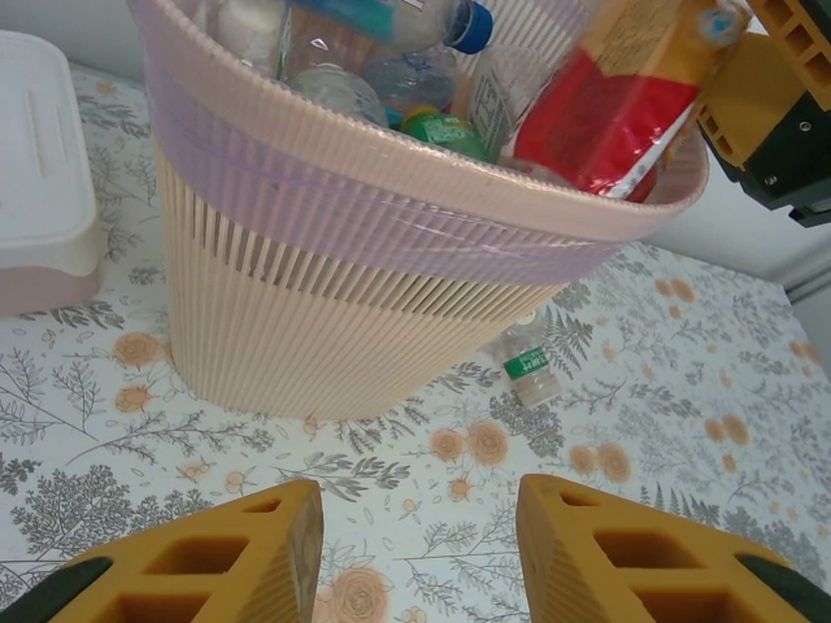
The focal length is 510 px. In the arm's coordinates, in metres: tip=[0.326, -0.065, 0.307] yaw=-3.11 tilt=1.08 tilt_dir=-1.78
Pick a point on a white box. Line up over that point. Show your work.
White box: at (39, 169)
Where the gripper would land: (231, 607)
Error right in the picture ~ -0.173 m
Error up in the picture ~ 0.235 m
Picture right, in the arm's axes = (cos(yaw), sin(yaw)) = (cos(-3.11), sin(-3.11)) = (-1.000, -0.032)
Picture up, in the arm's axes = (-sin(yaw), cos(yaw)) = (0.032, -1.000)
Move = error right * picture right + error up * picture up = -0.173 * (-1.000, -0.032) + 0.235 * (0.032, -1.000) = (0.181, -0.229) m
Goal = tip + move = (0.326, -0.065) + (0.181, -0.229) = (0.507, -0.294) m
Distance to move = sqrt(0.181**2 + (-0.229)**2) = 0.292 m
Lined up before moving (within 0.02 m)? 0.292 >= 0.02, so no
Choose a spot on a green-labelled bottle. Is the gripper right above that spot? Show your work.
Green-labelled bottle: at (530, 364)
Where the gripper would land: (231, 607)
Error right in the picture ~ 0.228 m
Error up in the picture ~ 0.202 m
Picture right, in the arm's axes = (cos(yaw), sin(yaw)) = (cos(-3.11), sin(-3.11)) = (-1.000, -0.032)
Picture up, in the arm's axes = (-sin(yaw), cos(yaw)) = (0.032, -1.000)
Move = error right * picture right + error up * picture up = 0.228 * (-1.000, -0.032) + 0.202 * (0.032, -1.000) = (-0.222, -0.209) m
Goal = tip + move = (0.326, -0.065) + (-0.222, -0.209) = (0.104, -0.274) m
Distance to move = sqrt((-0.222)**2 + (-0.209)**2) = 0.305 m
Lined up (within 0.02 m)? 0.305 >= 0.02, so no
